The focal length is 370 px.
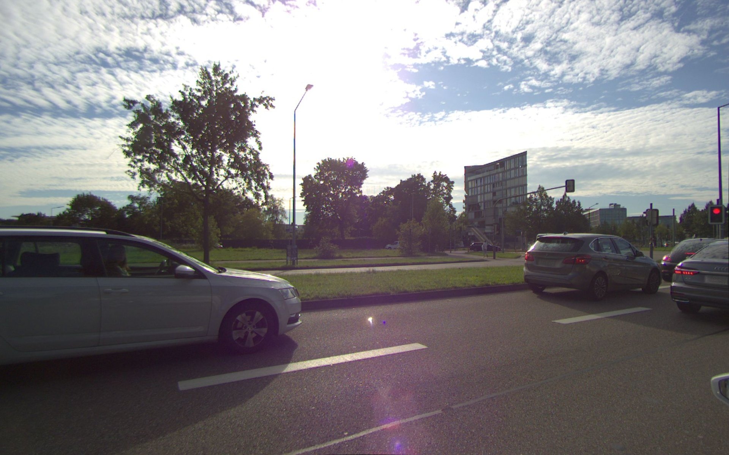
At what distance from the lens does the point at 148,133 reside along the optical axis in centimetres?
1833

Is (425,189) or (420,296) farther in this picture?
(425,189)

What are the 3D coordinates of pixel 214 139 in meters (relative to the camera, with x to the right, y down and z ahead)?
(-8.99, -5.13, 21.96)

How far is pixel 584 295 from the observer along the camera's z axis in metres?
9.05

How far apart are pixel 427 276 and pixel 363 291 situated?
280cm

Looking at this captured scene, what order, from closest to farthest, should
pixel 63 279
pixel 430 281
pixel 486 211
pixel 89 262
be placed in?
pixel 63 279
pixel 89 262
pixel 430 281
pixel 486 211

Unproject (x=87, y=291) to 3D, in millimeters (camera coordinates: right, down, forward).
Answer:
(-2768, 579, 3704)

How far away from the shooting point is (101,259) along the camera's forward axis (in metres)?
4.72

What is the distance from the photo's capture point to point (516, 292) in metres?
9.51

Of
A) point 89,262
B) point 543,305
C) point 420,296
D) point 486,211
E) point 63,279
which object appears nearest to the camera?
point 63,279

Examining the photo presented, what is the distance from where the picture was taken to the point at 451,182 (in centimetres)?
7760

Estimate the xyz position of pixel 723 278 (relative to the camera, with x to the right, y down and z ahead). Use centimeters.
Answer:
(624, 81, 655)

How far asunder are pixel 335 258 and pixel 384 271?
1608cm

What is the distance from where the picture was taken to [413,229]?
3721cm

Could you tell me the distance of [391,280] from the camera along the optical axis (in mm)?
9592

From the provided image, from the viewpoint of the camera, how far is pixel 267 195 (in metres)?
21.7

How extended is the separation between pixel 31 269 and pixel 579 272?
983cm

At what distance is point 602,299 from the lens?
867 cm

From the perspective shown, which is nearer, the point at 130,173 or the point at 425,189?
the point at 130,173

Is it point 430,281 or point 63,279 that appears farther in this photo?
point 430,281

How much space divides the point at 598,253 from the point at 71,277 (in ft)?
32.6

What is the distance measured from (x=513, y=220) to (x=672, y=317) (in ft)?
231

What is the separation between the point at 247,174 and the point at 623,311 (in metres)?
19.3
